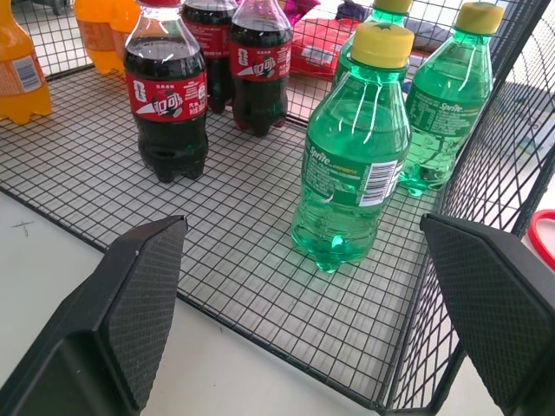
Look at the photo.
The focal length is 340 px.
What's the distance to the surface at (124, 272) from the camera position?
approximately 2.6 inches
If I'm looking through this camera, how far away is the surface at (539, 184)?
approximately 4.9 inches
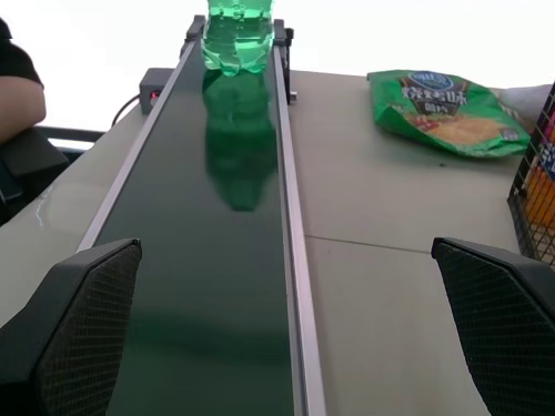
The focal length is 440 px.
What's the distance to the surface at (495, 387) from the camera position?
approximately 3.2 inches
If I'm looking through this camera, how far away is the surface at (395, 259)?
approximately 11.6 inches
